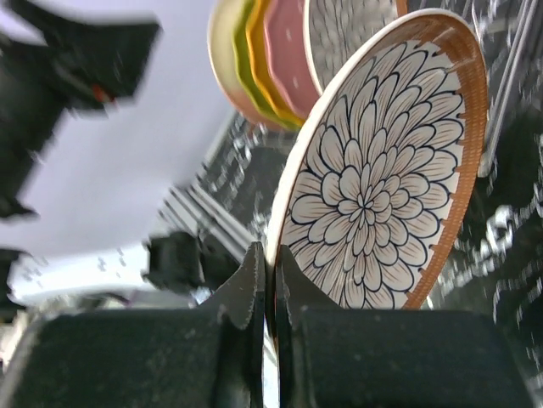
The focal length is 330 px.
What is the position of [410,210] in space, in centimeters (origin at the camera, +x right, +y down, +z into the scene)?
(9.1, 0.2, 22.3)

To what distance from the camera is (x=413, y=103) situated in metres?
0.186

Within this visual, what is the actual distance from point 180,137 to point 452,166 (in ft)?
2.109

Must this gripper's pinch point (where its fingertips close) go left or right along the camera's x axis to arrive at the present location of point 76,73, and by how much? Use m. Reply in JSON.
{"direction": "left", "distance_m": 0.154}

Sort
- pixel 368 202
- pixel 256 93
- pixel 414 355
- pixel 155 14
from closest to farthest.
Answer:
pixel 414 355, pixel 368 202, pixel 256 93, pixel 155 14

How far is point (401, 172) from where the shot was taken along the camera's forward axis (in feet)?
0.688

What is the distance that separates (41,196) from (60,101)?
0.470 metres

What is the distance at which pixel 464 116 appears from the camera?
0.210 metres

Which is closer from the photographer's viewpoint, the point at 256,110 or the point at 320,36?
the point at 320,36

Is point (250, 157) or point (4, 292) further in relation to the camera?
point (250, 157)

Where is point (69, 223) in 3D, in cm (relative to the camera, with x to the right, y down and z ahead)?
(-43.5, 3.3, 69.7)

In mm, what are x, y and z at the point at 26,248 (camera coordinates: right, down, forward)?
(-507, 84, 671)

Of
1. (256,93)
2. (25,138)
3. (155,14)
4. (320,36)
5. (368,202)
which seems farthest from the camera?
(155,14)

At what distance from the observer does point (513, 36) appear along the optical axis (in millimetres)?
377

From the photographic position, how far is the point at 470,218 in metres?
0.357

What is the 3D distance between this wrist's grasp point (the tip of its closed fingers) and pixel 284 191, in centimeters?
4.4

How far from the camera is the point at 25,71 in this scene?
24.9cm

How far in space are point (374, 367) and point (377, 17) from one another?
477 mm

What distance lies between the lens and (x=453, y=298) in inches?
13.64

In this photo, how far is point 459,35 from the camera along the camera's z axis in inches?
6.47

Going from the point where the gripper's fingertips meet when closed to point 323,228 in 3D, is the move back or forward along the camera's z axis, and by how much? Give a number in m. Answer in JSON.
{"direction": "forward", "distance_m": 0.024}

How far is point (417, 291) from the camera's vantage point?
0.744ft

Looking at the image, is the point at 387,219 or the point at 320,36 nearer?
the point at 387,219

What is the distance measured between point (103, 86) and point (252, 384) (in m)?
0.277

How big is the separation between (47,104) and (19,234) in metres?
0.525

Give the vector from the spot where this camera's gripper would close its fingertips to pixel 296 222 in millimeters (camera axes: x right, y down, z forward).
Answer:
(12, -13, 8)

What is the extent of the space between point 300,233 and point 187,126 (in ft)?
2.164
